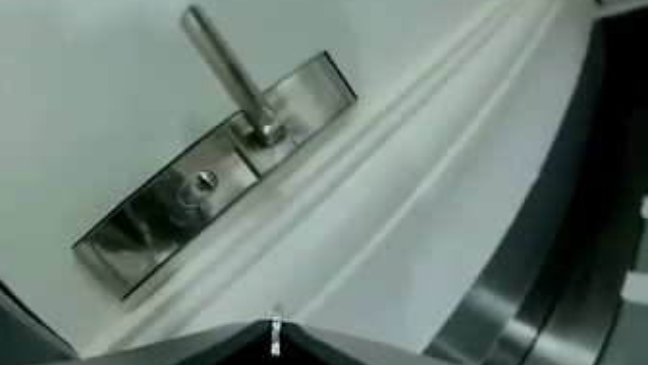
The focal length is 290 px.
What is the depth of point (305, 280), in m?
0.264
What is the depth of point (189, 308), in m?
0.236
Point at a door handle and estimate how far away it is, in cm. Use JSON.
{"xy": [218, 55], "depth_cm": 21.0}
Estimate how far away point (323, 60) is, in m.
0.318
